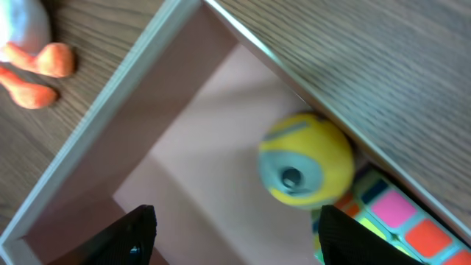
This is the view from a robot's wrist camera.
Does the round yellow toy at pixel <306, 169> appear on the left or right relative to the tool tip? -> right
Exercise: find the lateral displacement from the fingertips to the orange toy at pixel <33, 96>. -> left 18.6 cm
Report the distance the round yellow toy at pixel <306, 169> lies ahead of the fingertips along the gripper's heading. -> 3.4 cm
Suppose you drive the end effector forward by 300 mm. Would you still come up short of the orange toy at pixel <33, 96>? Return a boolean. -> false
